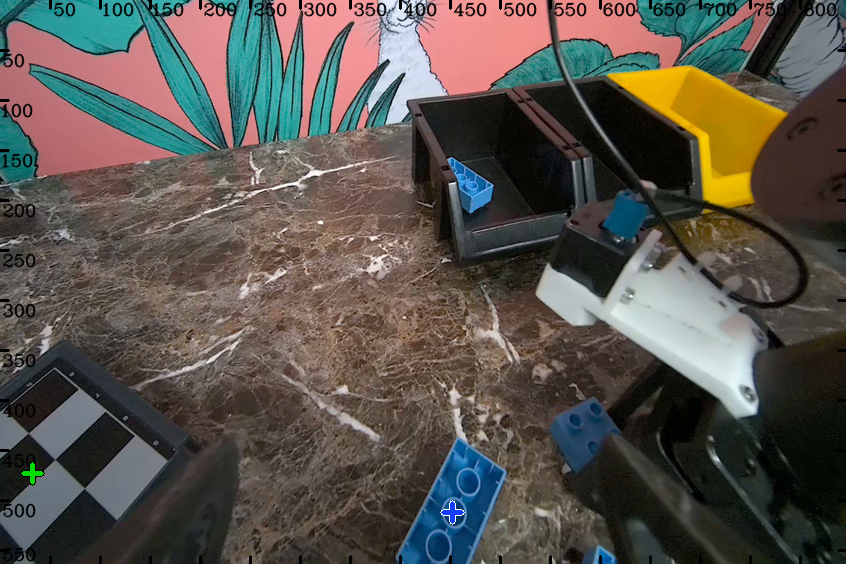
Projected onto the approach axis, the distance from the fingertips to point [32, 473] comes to 0.062 metres.
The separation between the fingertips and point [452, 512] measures 0.132 metres.
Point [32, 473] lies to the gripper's left.
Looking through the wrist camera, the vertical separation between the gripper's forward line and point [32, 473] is 0.098 metres down.
